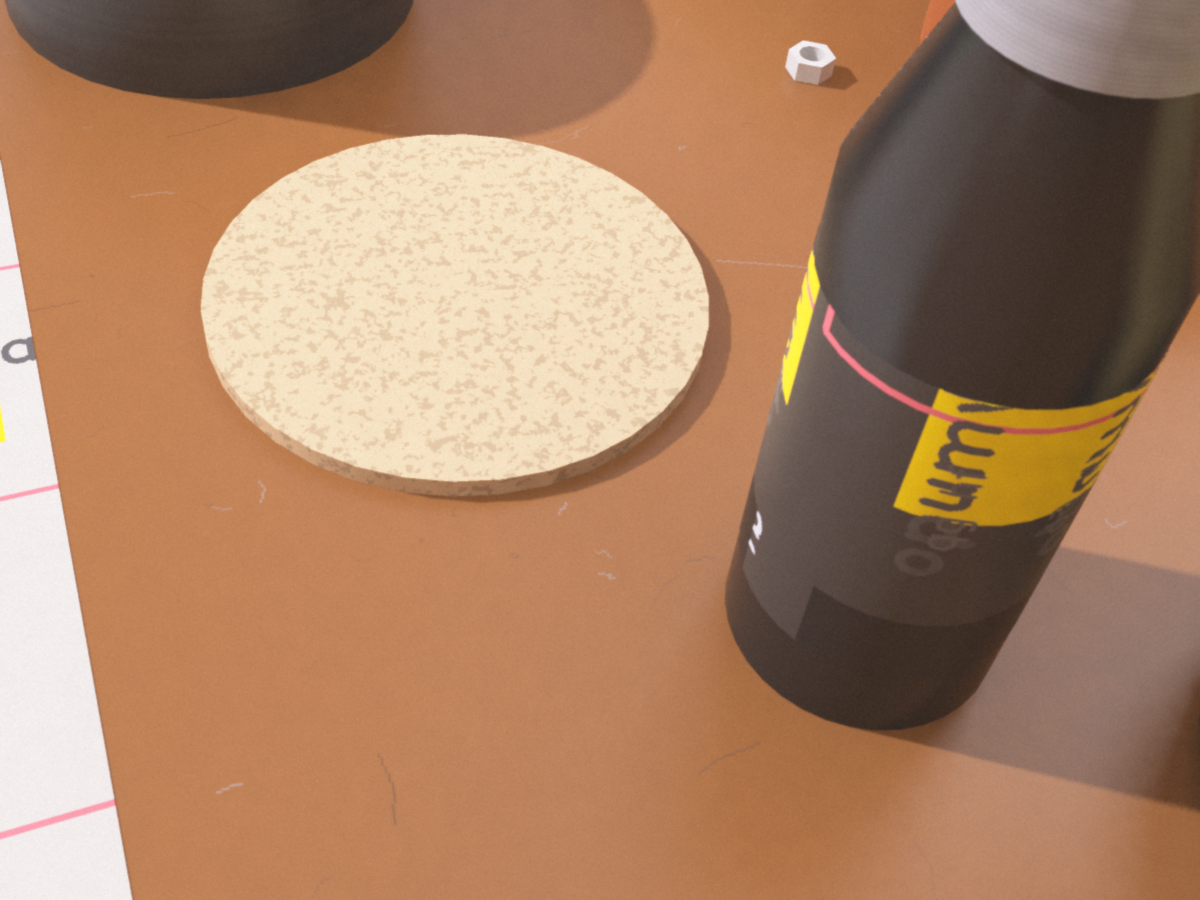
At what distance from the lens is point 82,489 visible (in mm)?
226

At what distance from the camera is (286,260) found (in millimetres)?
261

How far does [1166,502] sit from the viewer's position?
0.802 ft

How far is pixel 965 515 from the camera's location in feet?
0.553

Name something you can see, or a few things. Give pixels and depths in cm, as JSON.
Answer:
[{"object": "nut", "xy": [810, 62], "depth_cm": 31.8}]

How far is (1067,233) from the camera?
5.50 inches

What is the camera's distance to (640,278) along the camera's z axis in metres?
0.266

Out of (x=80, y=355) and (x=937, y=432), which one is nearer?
(x=937, y=432)

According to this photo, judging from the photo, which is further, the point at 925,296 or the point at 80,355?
the point at 80,355

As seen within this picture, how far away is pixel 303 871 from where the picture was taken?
0.187 meters

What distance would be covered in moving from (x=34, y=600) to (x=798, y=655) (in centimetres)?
11.7

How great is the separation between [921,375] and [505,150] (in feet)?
0.508

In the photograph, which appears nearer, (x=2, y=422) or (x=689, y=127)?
(x=2, y=422)

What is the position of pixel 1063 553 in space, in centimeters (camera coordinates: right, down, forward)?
(8.0, 1.8, 23.5)

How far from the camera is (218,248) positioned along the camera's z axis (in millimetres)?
261

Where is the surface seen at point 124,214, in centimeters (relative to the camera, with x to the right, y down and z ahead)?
(-9.4, -4.7, 27.2)

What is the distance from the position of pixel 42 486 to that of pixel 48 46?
123mm

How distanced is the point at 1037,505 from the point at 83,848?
13.4 centimetres
